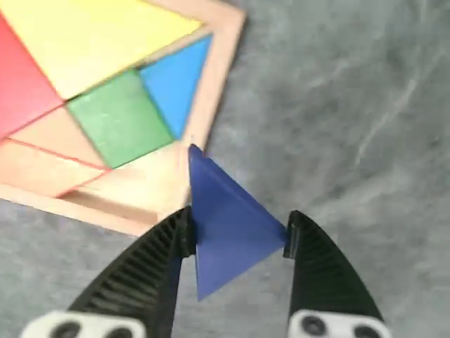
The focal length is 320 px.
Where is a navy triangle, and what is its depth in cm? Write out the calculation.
Pixel: (228, 219)
Edge pixels: (194, 222), (273, 217)
Size in the image = √((273 − 194)² + (222 − 217)²) = 79 px
True size ≈ 3.1 cm
Depth = focal length × true size / size in the image = 320 × 3.1 / 79 = 12.6 cm
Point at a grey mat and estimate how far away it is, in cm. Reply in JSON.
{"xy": [365, 106], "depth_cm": 15.1}
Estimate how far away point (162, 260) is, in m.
0.10
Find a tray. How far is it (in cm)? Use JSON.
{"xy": [224, 78], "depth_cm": 14.3}
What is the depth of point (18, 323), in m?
0.22
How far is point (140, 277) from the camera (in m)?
0.09
